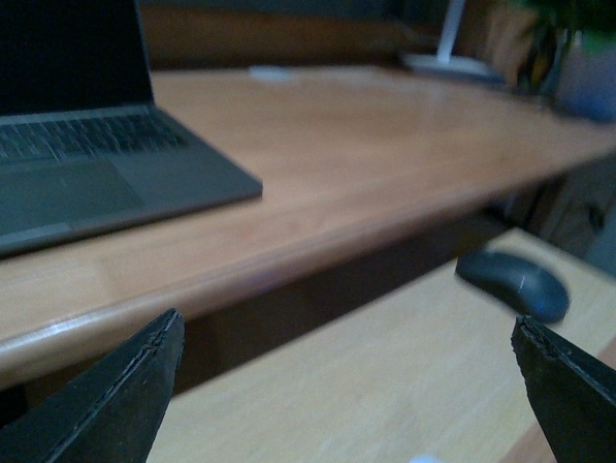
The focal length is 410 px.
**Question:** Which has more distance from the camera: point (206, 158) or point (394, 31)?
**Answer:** Probably point (394, 31).

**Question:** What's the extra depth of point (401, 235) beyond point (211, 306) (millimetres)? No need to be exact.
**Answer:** Approximately 100 mm.

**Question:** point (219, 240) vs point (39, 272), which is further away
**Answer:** Point (219, 240) is the more distant one.

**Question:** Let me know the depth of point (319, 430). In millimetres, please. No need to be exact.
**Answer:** 232 mm from the camera.

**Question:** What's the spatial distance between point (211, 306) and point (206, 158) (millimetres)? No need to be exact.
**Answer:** Just about 171 mm.

